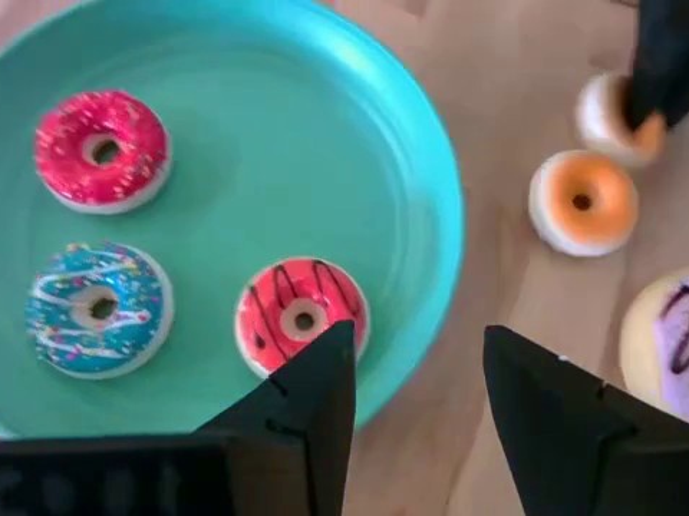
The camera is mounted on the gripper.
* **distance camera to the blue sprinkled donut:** 17 centimetres
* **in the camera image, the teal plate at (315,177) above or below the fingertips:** Above
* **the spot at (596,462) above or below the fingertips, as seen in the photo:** Below
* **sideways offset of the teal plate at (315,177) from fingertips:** 4 centimetres to the left
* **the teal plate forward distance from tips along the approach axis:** 11 centimetres
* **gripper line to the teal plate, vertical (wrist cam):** 2 centimetres up
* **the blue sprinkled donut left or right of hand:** Left
